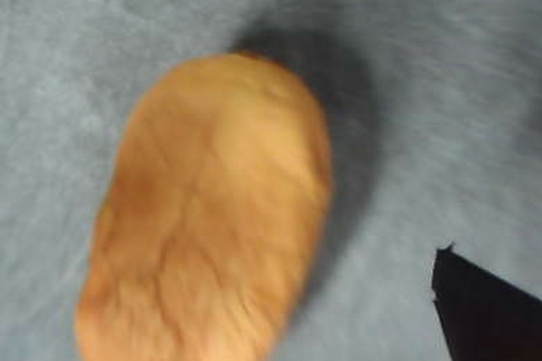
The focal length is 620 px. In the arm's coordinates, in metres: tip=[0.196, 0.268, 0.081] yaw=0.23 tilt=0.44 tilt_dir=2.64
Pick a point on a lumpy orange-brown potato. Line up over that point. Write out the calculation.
Lumpy orange-brown potato: pixel (211, 215)
Spot straight below the gripper: (218, 261)
Offset right in the image ≈ -0.002 m
Offset up in the image ≈ 0.009 m
Image right, in the arm's axes = (cos(yaw), sin(yaw)) = (cos(0.23), sin(0.23)) = (0.974, 0.228)
Image up, in the arm's axes = (-sin(yaw), cos(yaw)) = (-0.228, 0.974)
Move = offset right × image right + offset up × image up = -0.002 × (0.974, 0.228) + 0.009 × (-0.228, 0.974) = (-0.004, 0.008) m
New position = tip + move = (0.196, 0.268) + (-0.004, 0.008) = (0.192, 0.276) m
Length of the move = √((-0.004)² + 0.008²) = 0.009 m
Lined up to begin with (within 0.02 m)? 0.009 < 0.02, so yes
